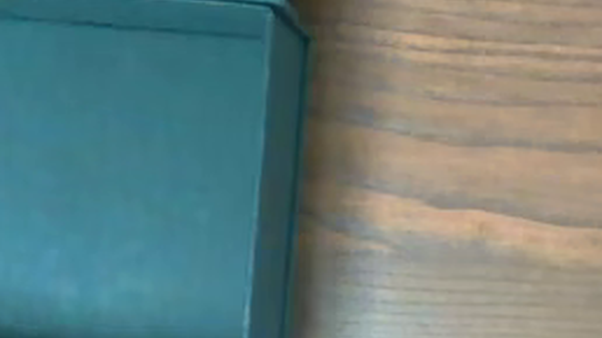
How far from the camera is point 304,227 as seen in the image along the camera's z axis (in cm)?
31.4

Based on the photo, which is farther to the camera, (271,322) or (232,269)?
(232,269)

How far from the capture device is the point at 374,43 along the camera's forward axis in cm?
30.7

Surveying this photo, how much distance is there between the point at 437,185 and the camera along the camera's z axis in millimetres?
307

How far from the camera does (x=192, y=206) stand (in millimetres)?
318

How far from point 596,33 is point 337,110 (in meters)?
0.106

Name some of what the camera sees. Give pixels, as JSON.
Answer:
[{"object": "container", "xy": [269, 271]}]

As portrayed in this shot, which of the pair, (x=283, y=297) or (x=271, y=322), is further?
(x=283, y=297)

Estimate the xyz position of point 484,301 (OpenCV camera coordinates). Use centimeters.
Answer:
(7.6, 5.5, 30.7)

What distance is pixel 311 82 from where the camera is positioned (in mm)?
310

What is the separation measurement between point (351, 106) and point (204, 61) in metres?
0.063

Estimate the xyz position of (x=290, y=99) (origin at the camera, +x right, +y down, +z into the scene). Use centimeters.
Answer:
(-0.3, -2.5, 27.7)

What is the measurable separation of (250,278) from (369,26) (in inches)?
4.81

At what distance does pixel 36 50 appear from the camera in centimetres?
32.3

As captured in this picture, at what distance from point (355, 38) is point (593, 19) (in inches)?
3.68

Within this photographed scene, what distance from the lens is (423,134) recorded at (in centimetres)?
30.6

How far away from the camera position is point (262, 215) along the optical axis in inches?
9.65

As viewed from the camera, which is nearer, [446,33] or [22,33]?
[446,33]
